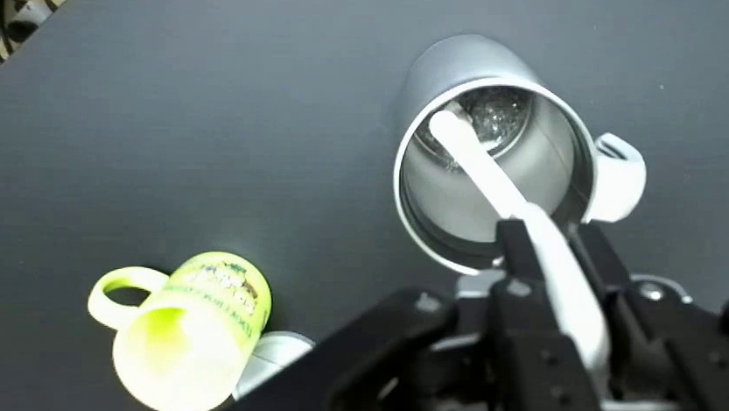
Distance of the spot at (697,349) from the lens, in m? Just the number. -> 0.097
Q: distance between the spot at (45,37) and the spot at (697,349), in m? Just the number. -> 0.514
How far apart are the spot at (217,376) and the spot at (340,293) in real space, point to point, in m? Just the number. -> 0.114
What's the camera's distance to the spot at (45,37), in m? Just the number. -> 0.499
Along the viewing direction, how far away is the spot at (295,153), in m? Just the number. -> 0.505
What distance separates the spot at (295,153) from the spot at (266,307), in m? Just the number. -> 0.127
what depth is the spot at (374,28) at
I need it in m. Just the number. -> 0.469
